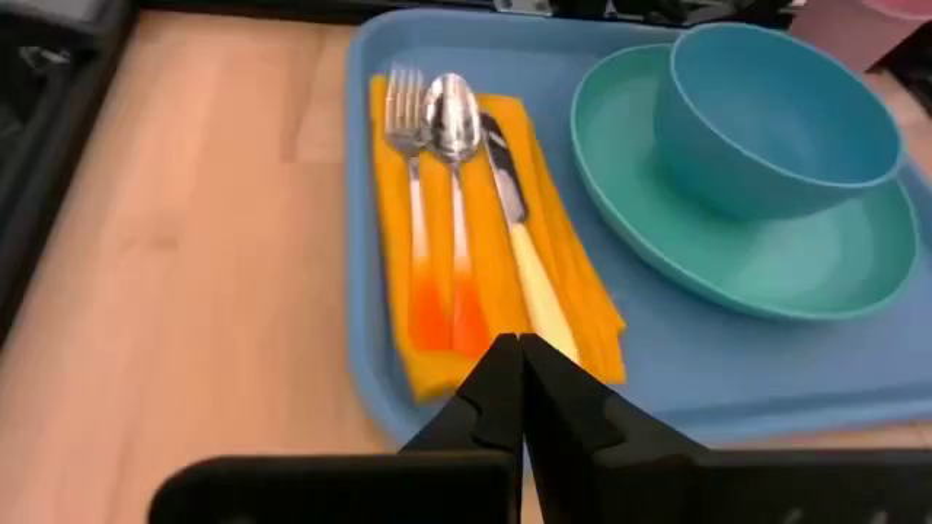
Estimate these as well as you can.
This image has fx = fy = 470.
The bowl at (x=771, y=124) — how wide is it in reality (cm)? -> 14.1 cm
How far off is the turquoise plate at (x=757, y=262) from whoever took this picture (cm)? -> 31.5 cm
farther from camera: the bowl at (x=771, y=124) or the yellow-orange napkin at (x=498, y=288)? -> the bowl
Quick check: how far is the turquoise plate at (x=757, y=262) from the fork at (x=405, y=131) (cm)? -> 25.3 cm
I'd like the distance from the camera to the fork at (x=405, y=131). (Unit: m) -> 0.320 m
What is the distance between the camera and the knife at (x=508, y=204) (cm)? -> 30.3 cm
